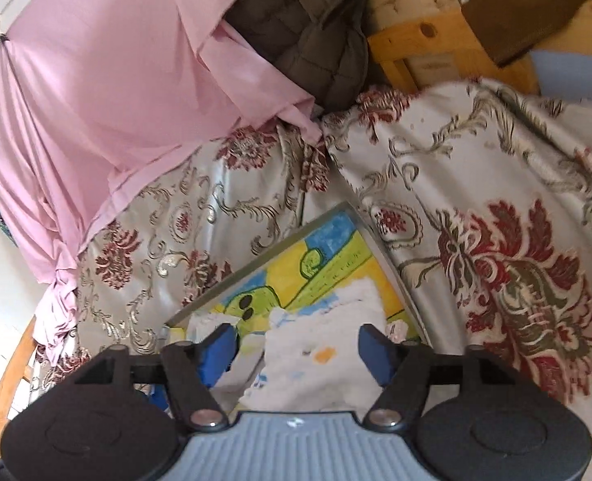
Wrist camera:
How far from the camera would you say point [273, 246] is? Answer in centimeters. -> The range from the camera to point [273, 246] is 41.2 cm.
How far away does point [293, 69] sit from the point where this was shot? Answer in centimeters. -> Seen from the camera, point [293, 69] lies at a depth of 53.5 cm.
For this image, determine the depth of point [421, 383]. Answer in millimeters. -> The camera is separated from point [421, 383] by 67 mm.
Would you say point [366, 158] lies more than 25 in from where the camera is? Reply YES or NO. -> NO
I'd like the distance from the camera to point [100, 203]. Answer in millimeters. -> In camera coordinates, point [100, 203] has a depth of 810 mm.
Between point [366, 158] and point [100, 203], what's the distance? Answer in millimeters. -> Point [366, 158] and point [100, 203] are 816 mm apart.
